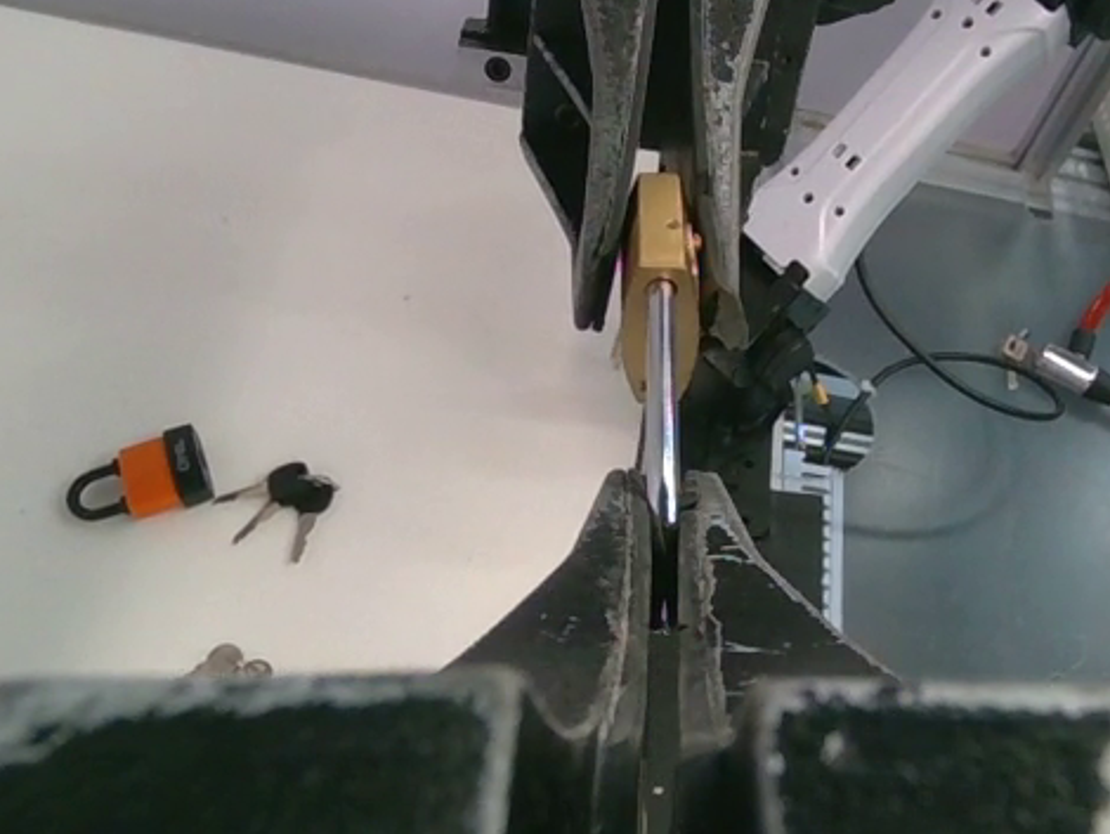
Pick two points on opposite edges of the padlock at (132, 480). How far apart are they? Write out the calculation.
True size ≈ 7.7 cm
Edges: (64, 500), (205, 460)
Apparent size = √((205 - 64)² + (500 - 460)²) = 147 px
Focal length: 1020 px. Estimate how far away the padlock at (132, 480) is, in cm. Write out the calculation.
Distance from the camera = focal length · true size / apparent size = 1020 · 7.7 / 147 = 53.4 cm
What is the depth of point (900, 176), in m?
0.533
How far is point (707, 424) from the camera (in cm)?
62.8
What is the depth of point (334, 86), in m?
0.788
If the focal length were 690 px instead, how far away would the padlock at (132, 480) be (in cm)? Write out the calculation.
Distance from the camera = focal length · true size / apparent size = 690 · 7.7 / 147 = 36.1 cm
